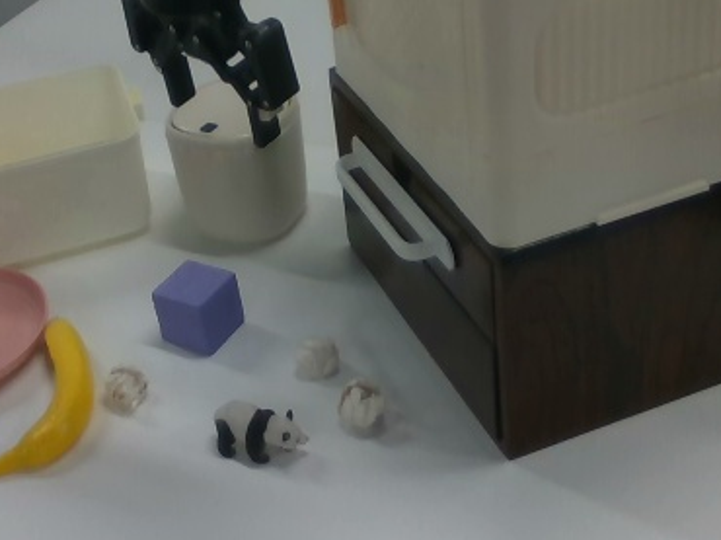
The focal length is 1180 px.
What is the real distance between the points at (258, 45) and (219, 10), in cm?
3.6
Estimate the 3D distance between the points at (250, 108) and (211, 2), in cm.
8.7
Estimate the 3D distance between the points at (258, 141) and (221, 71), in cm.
6.3
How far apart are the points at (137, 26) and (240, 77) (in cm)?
10.4
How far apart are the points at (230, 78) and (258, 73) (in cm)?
2.7
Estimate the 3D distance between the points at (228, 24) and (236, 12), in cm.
1.0
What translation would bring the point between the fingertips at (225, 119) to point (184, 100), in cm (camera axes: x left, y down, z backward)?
3.3, -1.7, -2.4
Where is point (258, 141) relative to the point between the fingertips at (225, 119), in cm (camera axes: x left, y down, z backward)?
-2.6, 1.8, 3.7
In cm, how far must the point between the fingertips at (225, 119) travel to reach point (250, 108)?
5.9
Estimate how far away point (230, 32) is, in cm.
79.6
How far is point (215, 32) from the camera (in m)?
0.803
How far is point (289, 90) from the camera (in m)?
0.812
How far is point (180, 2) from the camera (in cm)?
77.6
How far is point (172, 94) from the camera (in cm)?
89.8
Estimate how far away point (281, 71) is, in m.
0.801
